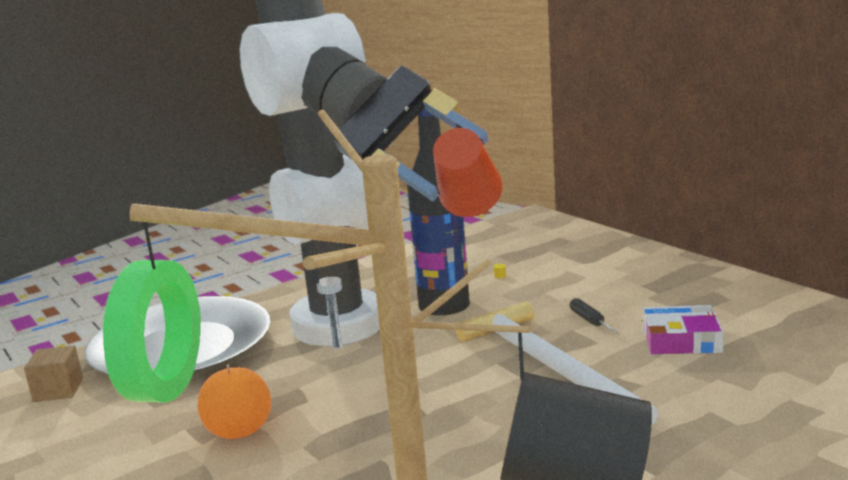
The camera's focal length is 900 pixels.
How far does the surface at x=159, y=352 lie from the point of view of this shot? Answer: 124.6 cm.
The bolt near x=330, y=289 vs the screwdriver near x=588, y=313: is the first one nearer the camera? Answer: Yep.
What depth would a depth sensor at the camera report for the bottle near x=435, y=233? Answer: 124.9 cm.
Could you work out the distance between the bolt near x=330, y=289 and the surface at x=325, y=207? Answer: 65.1 cm.
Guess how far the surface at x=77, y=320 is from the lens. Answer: 344.9 cm.
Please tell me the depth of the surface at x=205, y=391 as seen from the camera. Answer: 100.1 cm.
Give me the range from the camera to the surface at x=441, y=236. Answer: 125.0 cm.
